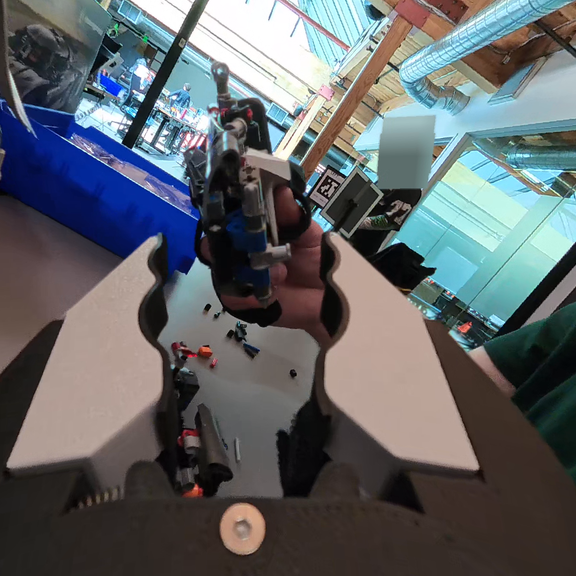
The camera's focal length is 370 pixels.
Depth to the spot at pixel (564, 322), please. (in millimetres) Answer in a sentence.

The camera sees the spot at pixel (564, 322) at a depth of 455mm.

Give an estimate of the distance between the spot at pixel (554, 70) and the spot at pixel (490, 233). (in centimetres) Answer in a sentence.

Measured point to point, the spot at pixel (554, 70) and the spot at pixel (490, 233) are 150.1cm apart.

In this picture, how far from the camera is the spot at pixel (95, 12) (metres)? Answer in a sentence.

The z-distance from the camera to the spot at pixel (95, 12) is 0.496m.

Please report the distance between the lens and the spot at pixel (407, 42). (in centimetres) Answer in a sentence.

The distance from the camera to the spot at pixel (407, 42) is 478.0cm.

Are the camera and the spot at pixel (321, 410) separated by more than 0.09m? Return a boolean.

False

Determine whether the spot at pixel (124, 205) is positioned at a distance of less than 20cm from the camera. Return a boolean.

False

